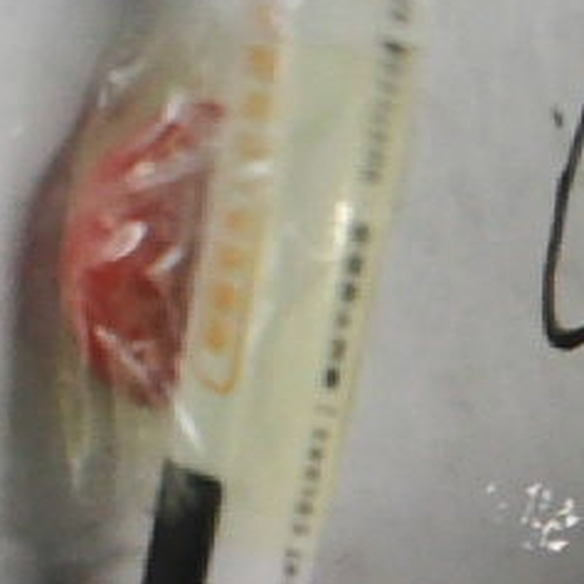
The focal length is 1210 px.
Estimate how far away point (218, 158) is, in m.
0.104
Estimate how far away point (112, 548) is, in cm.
13.1
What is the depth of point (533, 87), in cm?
15.2
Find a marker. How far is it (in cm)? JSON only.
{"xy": [319, 87], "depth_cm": 10.0}
